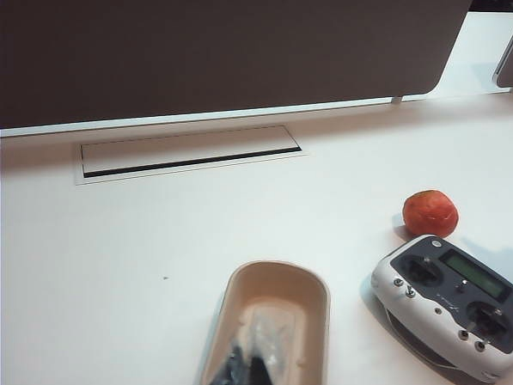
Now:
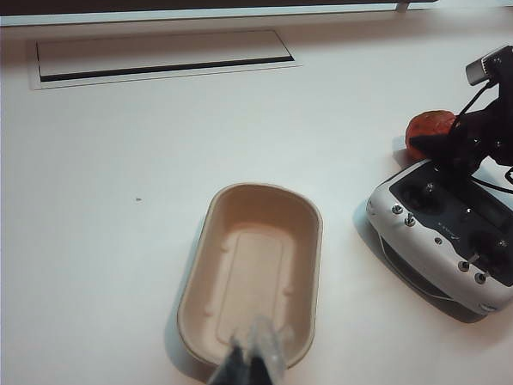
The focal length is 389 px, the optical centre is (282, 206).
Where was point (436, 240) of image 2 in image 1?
[435, 310]
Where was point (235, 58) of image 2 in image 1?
[250, 150]
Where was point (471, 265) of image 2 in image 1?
[470, 334]
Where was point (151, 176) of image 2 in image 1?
[177, 257]
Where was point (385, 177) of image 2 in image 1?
[386, 252]
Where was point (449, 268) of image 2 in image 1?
[450, 337]
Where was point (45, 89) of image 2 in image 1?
[87, 184]
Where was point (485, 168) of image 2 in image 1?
[480, 241]
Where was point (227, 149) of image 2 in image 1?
[243, 230]
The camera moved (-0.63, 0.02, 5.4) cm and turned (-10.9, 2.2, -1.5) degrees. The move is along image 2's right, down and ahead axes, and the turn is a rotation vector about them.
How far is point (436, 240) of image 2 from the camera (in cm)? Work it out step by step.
Match in image 1: (435, 310)
Lens distortion: small
Without the rotation = (435, 310) rotated by (10.9, -2.2, 1.5) degrees = (412, 236)
Shift in x = 412 - 436 = -24 px
Pixels from centre = 412 - 282 = 130 px
Depth = (focal length × move right - pixels from centre × move ahead) / shift = (389 × (-0.63) - 130 × 5.4) / (-24) = (-245.07 - 702) / (-24) = -947.07 / (-24) = 39.5 cm
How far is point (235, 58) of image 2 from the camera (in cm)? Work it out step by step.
Match in image 1: (250, 150)
Lens distortion: small
Without the rotation = (250, 150) rotated by (10.9, -2.2, 1.5) degrees = (236, 70)
Shift in y = 70 - 58 = 12 px
Pixels from centre = 70 - 206 = -136 px
Depth = (focal length × move down - pixels from centre × move ahead) / shift = (389 × 0.02 - (-136) × 5.4) / 12 = (7.78 - (-734.4)) / 12 = 742.18 / 12 = 61.8 cm
